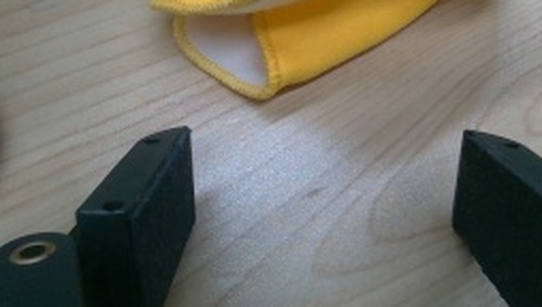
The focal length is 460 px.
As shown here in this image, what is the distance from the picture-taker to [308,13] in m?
0.12

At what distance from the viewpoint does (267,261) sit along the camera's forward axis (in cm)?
10.3

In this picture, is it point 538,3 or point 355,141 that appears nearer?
point 355,141

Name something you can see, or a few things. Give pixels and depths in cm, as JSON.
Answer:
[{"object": "cloth", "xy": [331, 9], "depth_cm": 12.0}]

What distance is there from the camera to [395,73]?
12.6 cm

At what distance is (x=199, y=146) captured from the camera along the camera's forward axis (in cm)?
11.7

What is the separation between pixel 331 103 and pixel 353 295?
4.9 cm

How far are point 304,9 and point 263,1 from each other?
1.5cm

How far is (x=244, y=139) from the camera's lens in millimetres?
117

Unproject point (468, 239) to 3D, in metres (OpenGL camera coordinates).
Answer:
(0.042, -0.018, -0.098)

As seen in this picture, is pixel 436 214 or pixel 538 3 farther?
pixel 538 3

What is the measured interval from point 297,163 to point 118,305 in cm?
5.7

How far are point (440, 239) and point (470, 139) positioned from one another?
0.096 ft

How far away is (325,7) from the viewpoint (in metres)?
0.12

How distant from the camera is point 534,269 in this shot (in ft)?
0.23

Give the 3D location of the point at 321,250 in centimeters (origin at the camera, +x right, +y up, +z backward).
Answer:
(1.1, -2.2, -10.4)

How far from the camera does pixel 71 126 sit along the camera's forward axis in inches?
4.75
